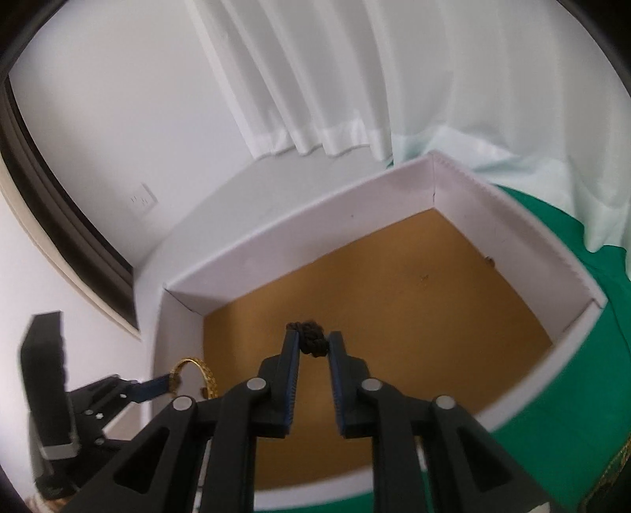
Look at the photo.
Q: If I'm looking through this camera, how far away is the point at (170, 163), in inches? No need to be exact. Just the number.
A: 30
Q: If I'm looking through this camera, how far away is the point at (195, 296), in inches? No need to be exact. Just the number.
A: 14
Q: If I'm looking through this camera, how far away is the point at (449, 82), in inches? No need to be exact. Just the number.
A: 12
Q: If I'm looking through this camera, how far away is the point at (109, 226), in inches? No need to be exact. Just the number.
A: 28
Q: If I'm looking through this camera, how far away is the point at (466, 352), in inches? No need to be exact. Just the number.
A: 9
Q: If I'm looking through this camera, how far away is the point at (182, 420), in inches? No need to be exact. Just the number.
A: 2
